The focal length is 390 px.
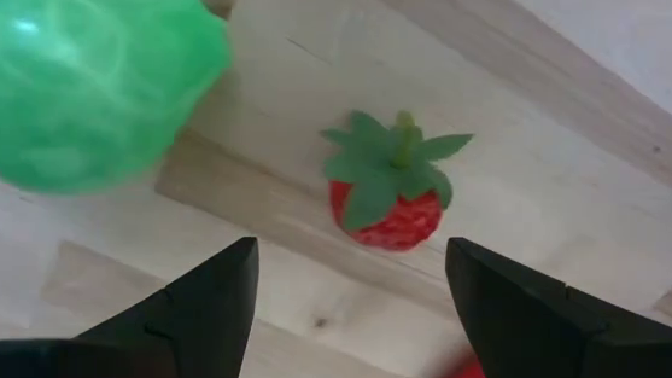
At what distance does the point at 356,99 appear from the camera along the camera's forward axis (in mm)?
114

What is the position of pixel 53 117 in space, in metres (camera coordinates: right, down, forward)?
(-0.052, -0.013, 0.070)

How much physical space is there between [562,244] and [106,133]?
14.4 centimetres

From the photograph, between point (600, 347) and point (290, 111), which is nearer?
point (600, 347)

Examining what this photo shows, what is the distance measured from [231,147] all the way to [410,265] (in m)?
0.073

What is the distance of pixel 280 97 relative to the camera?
0.112 meters

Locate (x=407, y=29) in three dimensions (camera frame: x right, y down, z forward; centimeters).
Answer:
(1.9, -4.4, 10.8)

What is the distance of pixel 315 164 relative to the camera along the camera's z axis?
0.121 m

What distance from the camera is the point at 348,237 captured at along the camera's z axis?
13.3 cm

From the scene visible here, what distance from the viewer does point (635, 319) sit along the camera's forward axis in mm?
65

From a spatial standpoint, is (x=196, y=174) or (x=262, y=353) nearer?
(x=196, y=174)

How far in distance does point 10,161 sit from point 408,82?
9.6 cm

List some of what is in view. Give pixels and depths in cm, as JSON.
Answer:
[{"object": "green vegetable", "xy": [69, 80], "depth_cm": 6.9}, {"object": "strawberry", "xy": [387, 197], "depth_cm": 9.7}]

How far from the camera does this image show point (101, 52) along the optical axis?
71mm

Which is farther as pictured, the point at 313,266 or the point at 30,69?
the point at 313,266

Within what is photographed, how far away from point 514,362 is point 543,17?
0.090m

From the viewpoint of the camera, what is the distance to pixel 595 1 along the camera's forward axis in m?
0.108

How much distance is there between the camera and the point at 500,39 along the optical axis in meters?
0.111
